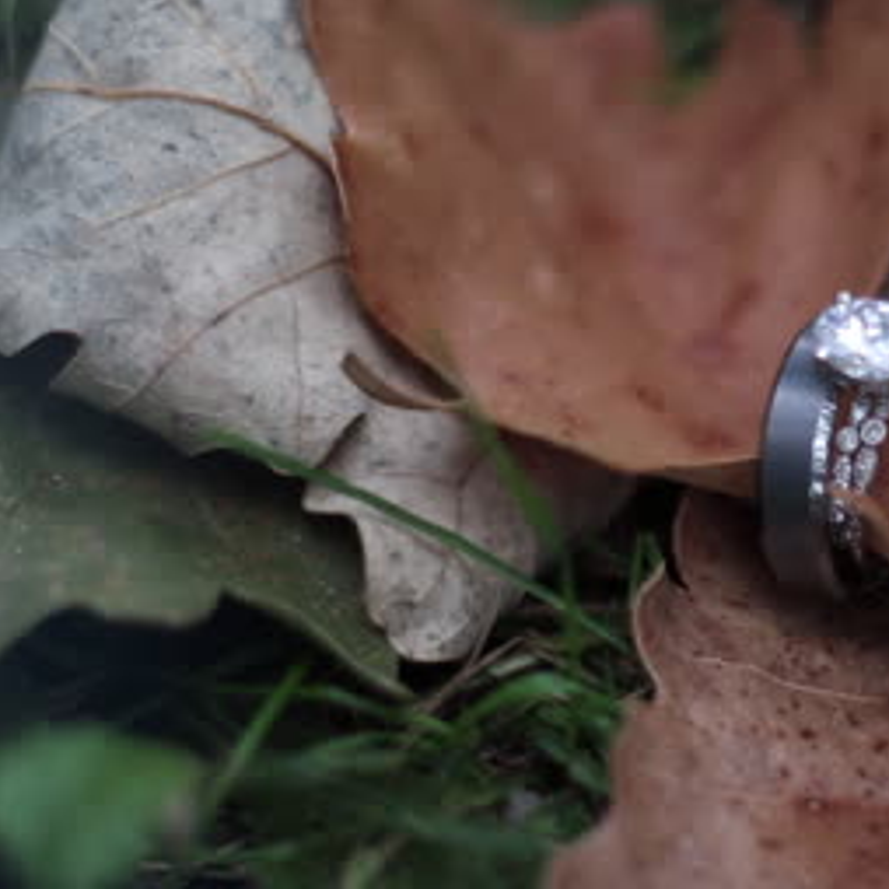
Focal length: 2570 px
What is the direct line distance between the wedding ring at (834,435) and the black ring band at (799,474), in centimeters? 0.4 cm
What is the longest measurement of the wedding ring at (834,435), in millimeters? 24 mm
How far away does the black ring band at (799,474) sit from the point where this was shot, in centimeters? 20.7 cm
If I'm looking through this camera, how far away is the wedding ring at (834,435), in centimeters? 20.8 cm
